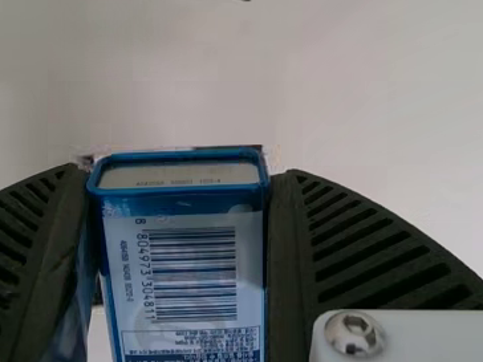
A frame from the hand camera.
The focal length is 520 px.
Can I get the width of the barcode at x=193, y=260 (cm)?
About 1.9 centimeters
